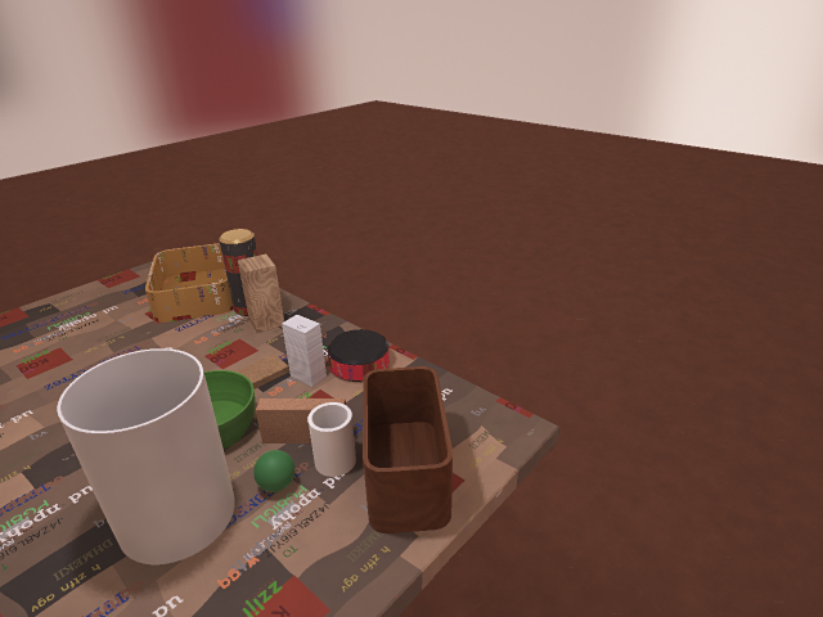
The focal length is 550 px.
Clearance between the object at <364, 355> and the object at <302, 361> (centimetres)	0.9
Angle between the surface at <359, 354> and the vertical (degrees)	89
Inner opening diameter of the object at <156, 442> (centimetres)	11.2
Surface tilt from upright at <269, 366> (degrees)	88
